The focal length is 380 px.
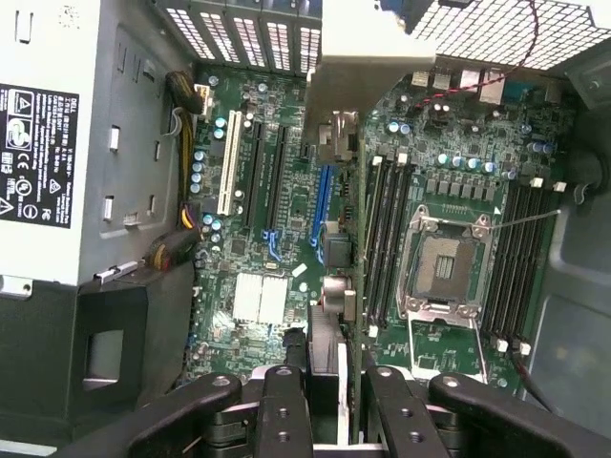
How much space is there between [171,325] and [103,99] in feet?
0.52

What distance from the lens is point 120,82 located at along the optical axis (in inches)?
7.93

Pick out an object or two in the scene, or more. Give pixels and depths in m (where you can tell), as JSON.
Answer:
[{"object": "motherboard", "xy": [229, 251], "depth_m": 0.330}, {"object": "gpu", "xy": [335, 251]}]

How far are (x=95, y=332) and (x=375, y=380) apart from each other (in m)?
0.16

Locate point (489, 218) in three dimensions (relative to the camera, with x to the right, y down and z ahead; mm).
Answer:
(162, -13, 328)

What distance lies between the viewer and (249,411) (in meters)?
0.10

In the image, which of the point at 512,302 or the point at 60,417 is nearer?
the point at 60,417

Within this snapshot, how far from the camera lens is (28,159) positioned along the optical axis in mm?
179

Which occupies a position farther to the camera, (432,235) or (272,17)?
(432,235)

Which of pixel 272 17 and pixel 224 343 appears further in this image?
pixel 224 343

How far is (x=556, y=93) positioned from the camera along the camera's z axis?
29.6cm

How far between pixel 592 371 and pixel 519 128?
200 millimetres

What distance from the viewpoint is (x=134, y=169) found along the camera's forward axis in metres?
0.23

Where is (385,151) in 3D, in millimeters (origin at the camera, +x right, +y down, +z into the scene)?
(68, -70, 318)

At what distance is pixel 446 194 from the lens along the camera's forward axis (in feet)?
1.07

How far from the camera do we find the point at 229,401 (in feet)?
0.32

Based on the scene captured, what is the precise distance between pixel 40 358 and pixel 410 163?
0.28 meters

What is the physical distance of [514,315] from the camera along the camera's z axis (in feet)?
1.10
